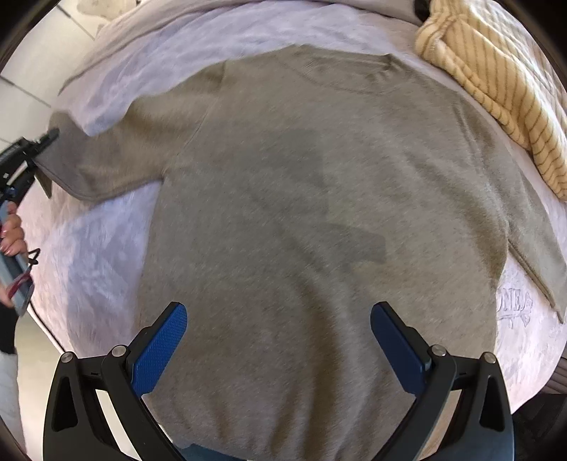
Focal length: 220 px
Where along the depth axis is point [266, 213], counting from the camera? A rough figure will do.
~200mm

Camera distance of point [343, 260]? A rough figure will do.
~187mm

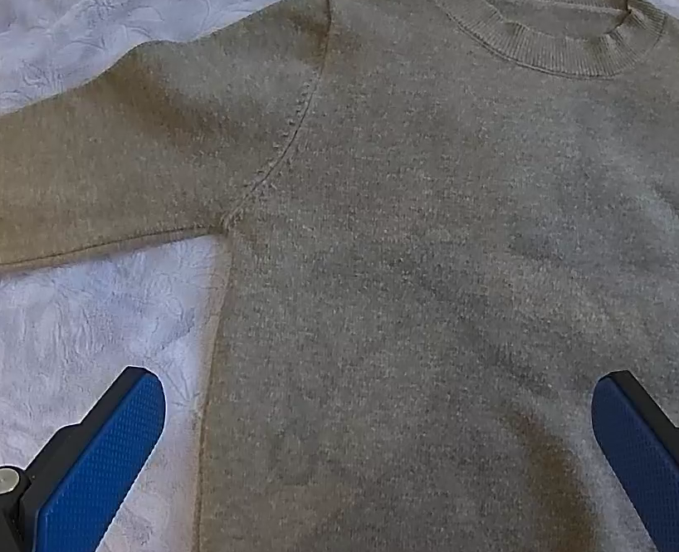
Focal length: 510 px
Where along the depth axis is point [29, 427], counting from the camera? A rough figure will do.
~276mm

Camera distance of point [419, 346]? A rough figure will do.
~274mm

